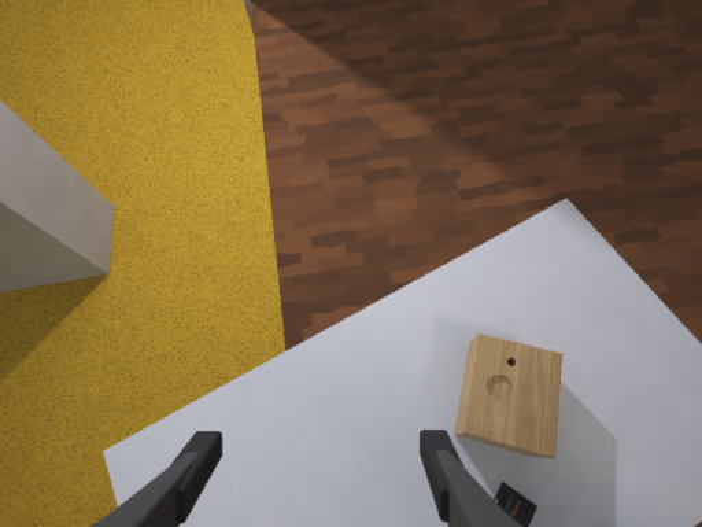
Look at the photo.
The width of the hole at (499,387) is 0.7 inches.
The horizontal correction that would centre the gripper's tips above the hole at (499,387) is 4.6 inches.
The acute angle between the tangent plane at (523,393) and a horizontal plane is 0°.
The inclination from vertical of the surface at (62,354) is 90°.
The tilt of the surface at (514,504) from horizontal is 0°.
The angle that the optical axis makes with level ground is 66°.
